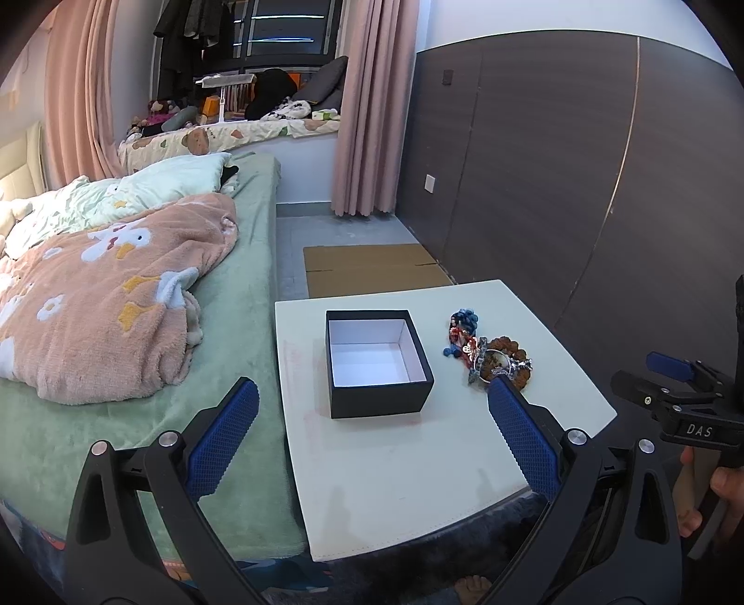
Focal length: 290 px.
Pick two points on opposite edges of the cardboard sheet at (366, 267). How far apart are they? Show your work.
True span ≈ 68.0 cm
Opposite edges: (306, 273), (436, 262)
Apparent span = √((436 - 306)² + (273 - 262)²) = 130 px
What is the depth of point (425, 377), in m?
0.291
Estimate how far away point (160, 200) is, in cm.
63.5
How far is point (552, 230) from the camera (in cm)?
77.0
